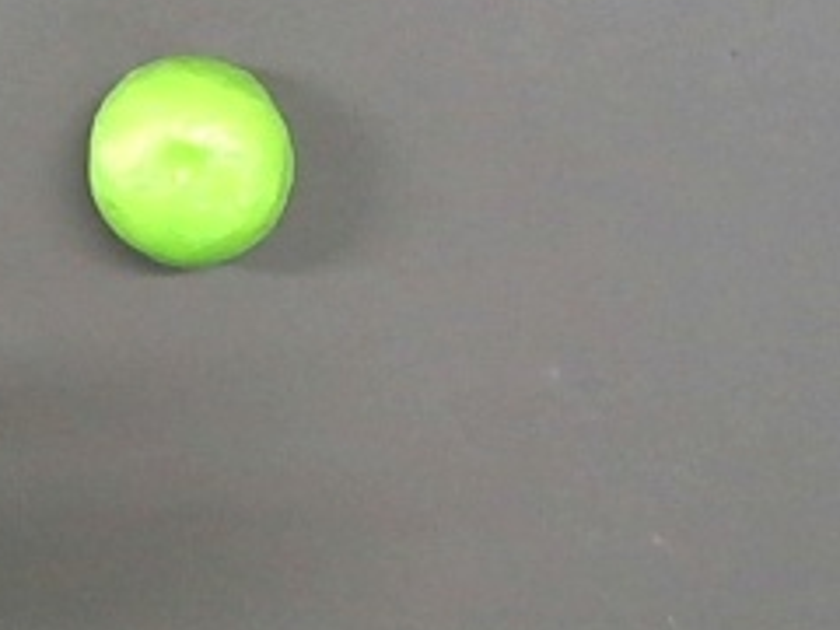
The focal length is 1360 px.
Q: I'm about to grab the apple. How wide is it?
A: 7.7 cm
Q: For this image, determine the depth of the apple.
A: 47.8 cm
